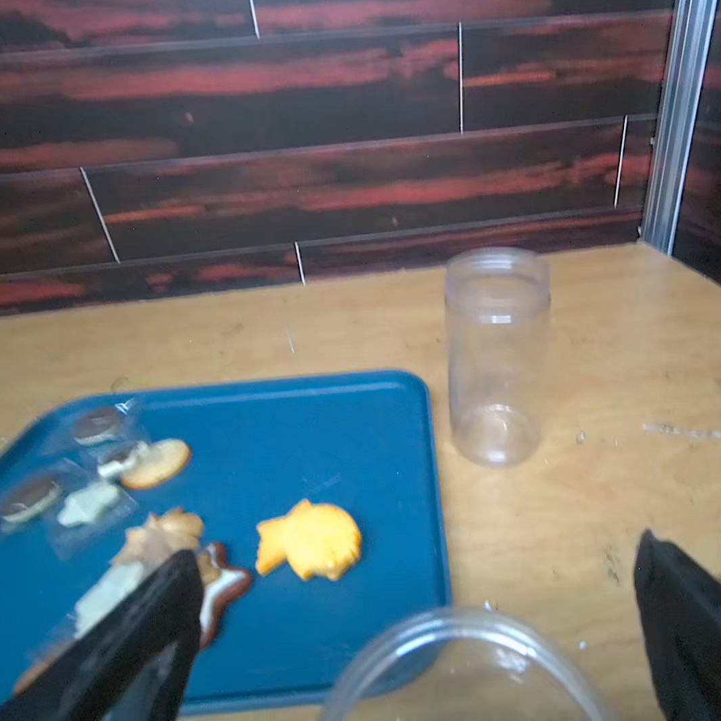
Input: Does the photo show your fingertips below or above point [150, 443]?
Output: The fingertips appear below point [150, 443] in the photo.
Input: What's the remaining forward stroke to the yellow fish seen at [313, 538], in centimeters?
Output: Moving straight along its axis, the tool tip reaches the level of the yellow fish seen at [313, 538] after 10 centimeters.
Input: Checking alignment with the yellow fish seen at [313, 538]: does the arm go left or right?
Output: Measured against the claw, the yellow fish seen at [313, 538] lies left.
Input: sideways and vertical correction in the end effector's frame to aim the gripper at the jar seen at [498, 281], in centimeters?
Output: Aligning the claw with the jar seen at [498, 281] in the tool frame takes 5 centimeters to the right and 2 centimeters down.
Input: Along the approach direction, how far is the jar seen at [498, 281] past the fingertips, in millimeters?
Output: In the gripper's forward direction, the gap from the tips to the jar seen at [498, 281] measures 194 millimeters.
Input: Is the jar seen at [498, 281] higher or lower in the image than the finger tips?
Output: In the image, the jar seen at [498, 281] appears higher than the finger tips.
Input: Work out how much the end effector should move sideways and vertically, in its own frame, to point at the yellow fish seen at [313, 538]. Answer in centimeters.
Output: The alignment correction needed for the yellow fish seen at [313, 538] in gripper coordinates is 5 centimeters to the left and 12 centimeters down.
